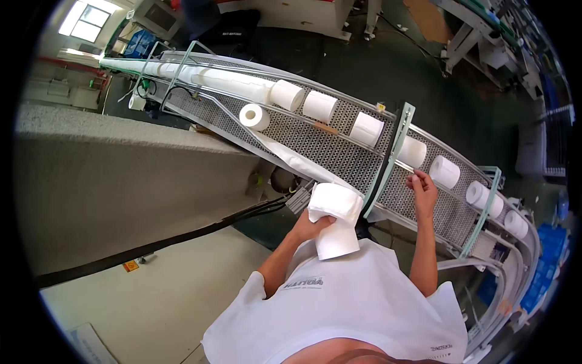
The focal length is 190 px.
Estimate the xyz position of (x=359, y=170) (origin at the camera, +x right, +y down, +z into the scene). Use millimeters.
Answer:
(257, 2, 749)

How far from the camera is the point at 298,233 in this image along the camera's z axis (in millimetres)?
433

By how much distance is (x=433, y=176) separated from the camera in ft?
1.986

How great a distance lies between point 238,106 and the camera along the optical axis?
883 millimetres

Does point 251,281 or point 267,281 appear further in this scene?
point 267,281

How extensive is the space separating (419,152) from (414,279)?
441 millimetres

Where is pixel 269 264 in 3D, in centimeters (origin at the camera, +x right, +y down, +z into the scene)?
(-7.1, 23.5, 42.2)

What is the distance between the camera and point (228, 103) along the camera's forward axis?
0.894 meters

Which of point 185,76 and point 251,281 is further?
point 185,76

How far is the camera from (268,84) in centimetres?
70.7

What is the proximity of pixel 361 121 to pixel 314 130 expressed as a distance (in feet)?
0.722

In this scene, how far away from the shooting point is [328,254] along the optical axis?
1.303 ft

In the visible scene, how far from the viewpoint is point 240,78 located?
761mm

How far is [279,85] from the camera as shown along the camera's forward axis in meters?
0.702

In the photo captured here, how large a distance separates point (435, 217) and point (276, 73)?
3.333 feet

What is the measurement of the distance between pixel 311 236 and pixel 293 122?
1.762 ft

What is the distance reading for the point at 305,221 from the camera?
42.4 cm

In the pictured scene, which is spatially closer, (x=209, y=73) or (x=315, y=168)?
(x=315, y=168)

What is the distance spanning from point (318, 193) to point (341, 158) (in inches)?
16.58

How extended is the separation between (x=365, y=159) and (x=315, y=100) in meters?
0.317

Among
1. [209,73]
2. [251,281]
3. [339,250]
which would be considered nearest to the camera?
[251,281]

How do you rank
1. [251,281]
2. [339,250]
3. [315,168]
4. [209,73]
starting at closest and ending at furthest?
1. [251,281]
2. [339,250]
3. [315,168]
4. [209,73]

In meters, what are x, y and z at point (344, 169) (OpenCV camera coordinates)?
(0.197, -0.003, 0.766)
